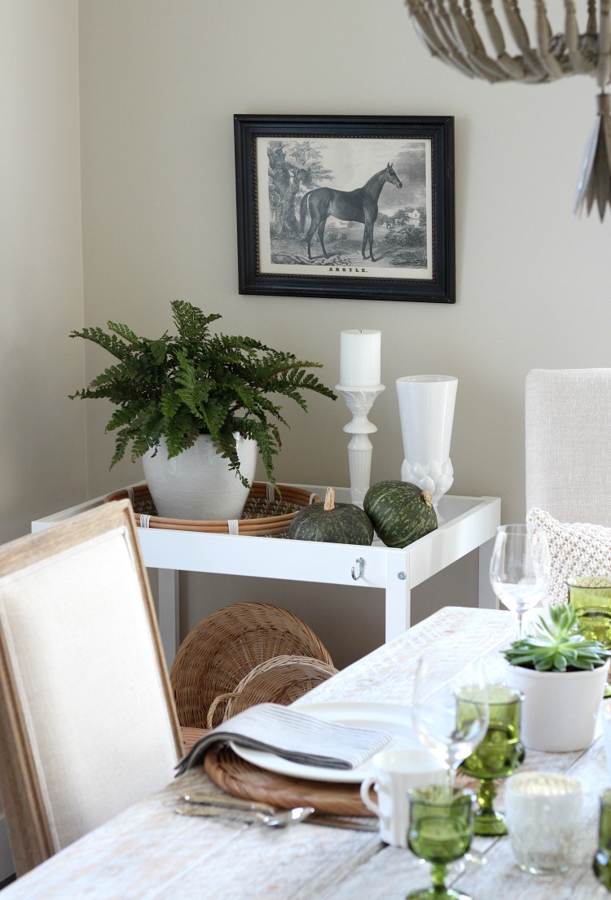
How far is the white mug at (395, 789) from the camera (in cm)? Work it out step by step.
Endpoints: (432, 753), (380, 838)
Physical size ≈ 11.1 cm
Apparent size = √((432 − 380)² + (838 − 753)²) = 100 px
Focal length ≈ 2240 px
Depth = focal length × physical size ÷ apparent size = 2240 × 11.1 ÷ 100 = 248.6 cm
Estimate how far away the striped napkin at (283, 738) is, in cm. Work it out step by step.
Endpoints: (196, 742), (389, 737)
Physical size ≈ 25.8 cm
Apparent size = √((389 − 196)² + (742 − 737)²) = 193 px
Depth = focal length × physical size ÷ apparent size = 2240 × 25.8 ÷ 193 = 299.4 cm
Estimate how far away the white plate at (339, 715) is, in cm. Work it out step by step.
Endpoints: (230, 747), (418, 741)
Physical size ≈ 26.8 cm
Apparent size = √((418 − 230)² + (747 − 741)²) = 188 px
Depth = focal length × physical size ÷ apparent size = 2240 × 26.8 ÷ 188 = 319.3 cm
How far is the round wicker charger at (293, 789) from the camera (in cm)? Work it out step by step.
Endpoints: (202, 764), (372, 813)
Physical size ≈ 22.0 cm
Apparent size = √((372 − 202)² + (813 − 764)²) = 177 px
Depth = focal length × physical size ÷ apparent size = 2240 × 22.0 ÷ 177 = 278.4 cm
